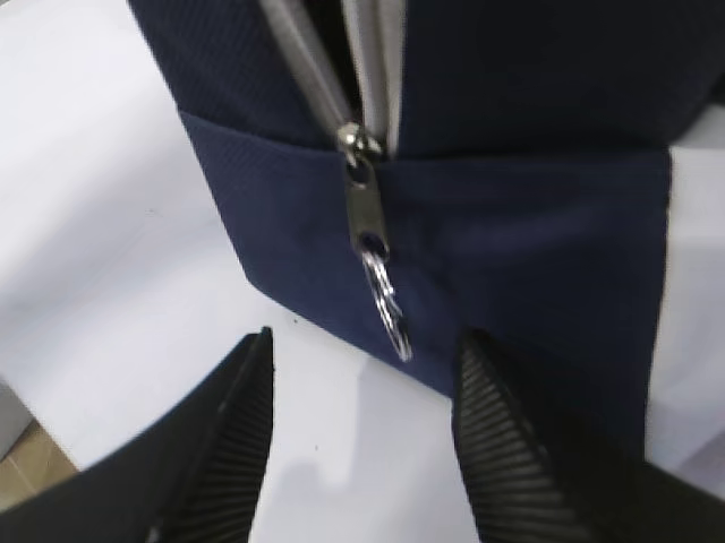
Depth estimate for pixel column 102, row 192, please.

29.1 centimetres

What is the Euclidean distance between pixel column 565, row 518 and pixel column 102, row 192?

28.6 centimetres

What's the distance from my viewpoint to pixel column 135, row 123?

33.1 centimetres

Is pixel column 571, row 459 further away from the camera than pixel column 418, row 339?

no

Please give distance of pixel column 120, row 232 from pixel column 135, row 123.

9.5 centimetres

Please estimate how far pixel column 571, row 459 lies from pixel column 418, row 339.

7.4 centimetres

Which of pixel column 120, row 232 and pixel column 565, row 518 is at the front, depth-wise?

pixel column 565, row 518

